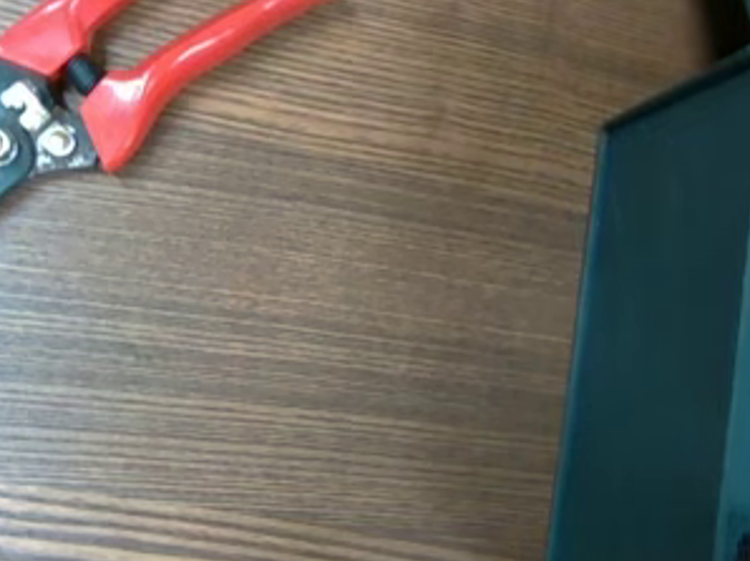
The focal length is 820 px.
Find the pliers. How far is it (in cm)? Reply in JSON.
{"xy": [61, 114], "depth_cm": 24.3}
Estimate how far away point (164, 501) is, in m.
0.252
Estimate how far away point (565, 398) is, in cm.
28.2
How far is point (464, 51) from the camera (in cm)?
28.3
